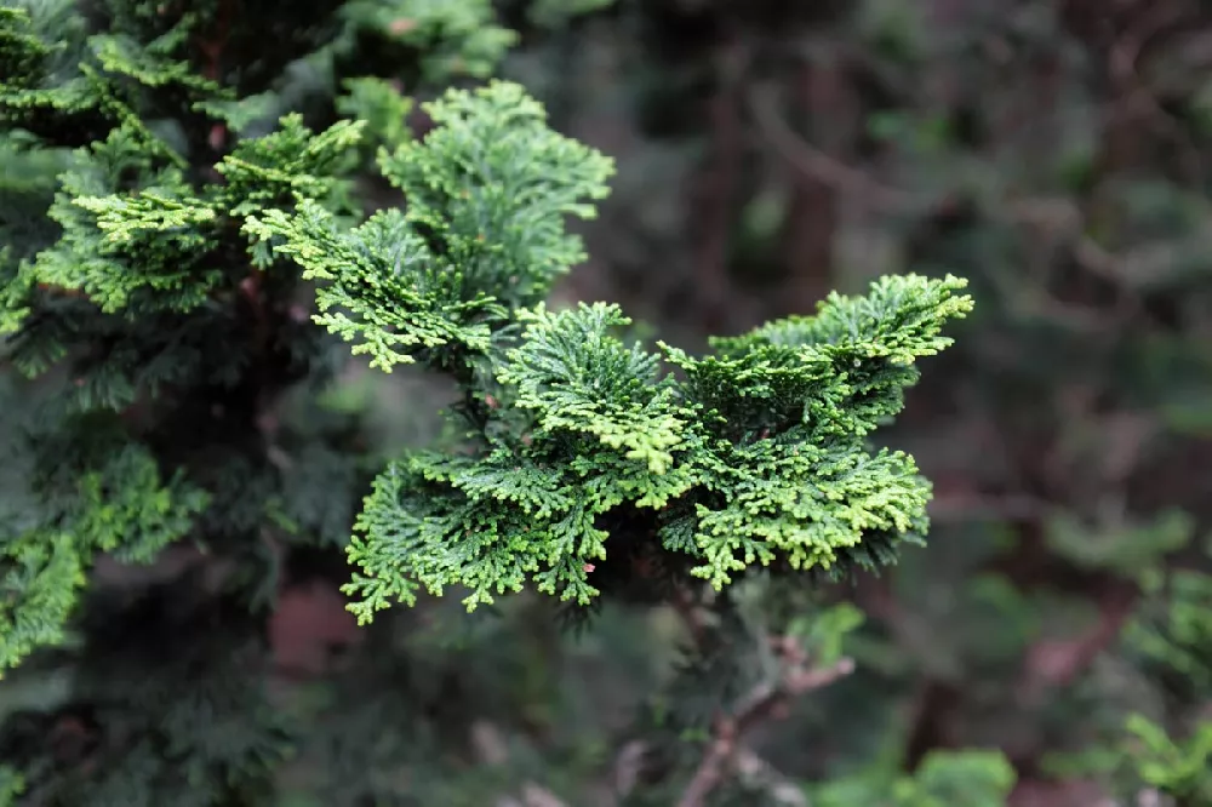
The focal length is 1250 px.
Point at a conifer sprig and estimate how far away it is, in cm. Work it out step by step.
Location: (600, 388)
Edge pixels: (246, 228), (925, 519)
Apparent span = sqrt((925 - 246)**2 + (519 - 228)**2) = 739 px
Actual span ~ 15.0 cm
Distance from the camera = focal length * actual span / apparent span = 1250 * 15.0 / 739 = 25.4 cm
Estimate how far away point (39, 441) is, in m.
0.290
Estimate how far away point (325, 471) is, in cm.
30.5
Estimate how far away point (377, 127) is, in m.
0.285
